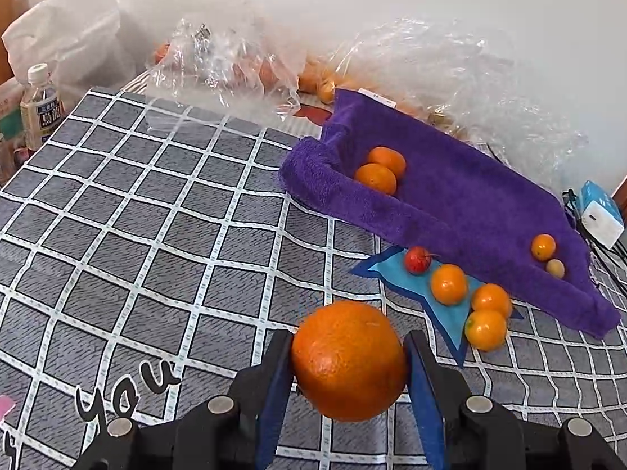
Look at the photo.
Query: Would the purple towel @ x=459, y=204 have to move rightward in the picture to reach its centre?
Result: no
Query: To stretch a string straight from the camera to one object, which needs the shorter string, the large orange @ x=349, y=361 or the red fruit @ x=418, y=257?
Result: the large orange
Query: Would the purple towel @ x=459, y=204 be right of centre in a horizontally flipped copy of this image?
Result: no
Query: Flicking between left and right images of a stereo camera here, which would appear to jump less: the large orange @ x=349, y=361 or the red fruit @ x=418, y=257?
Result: the red fruit
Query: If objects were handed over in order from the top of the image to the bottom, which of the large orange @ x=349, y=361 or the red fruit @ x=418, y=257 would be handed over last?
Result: the large orange
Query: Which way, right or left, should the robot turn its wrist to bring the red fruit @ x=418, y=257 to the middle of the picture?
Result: right
